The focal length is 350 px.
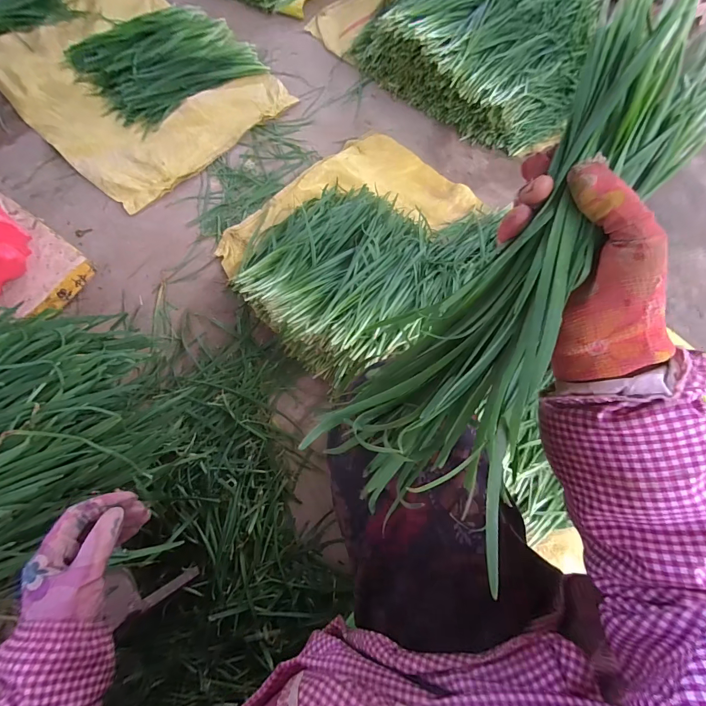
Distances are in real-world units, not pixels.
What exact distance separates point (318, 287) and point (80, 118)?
85.0 cm

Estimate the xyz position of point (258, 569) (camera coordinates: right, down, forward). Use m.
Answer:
(-0.147, 0.338, 0.564)

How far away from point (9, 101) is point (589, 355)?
142.5cm

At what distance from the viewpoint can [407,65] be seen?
2.970 feet

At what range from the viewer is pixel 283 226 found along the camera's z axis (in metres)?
0.780

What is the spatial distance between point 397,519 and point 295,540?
0.400 m

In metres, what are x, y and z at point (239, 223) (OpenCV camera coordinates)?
(-0.263, -0.304, 0.826)

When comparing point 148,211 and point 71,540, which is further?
point 148,211

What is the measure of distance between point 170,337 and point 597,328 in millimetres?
731

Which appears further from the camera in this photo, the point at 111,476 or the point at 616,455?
the point at 111,476

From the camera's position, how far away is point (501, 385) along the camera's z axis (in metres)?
0.203

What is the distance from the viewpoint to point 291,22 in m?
1.079

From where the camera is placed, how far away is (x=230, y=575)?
21.66 inches

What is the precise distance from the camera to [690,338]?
0.739m

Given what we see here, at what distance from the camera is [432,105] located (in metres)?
0.939

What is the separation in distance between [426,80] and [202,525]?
1122mm

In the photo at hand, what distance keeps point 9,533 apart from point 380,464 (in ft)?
1.364

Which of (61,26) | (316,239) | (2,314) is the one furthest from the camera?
(61,26)

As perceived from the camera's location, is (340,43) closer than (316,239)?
No

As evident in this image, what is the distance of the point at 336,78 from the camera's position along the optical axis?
3.321 feet

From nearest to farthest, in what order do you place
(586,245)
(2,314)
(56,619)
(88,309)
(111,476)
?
(586,245) < (56,619) < (111,476) < (2,314) < (88,309)

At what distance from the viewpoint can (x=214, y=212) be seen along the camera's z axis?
83.8cm

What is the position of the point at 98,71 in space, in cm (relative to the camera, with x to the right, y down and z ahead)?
(-68.5, -76.1, 95.7)
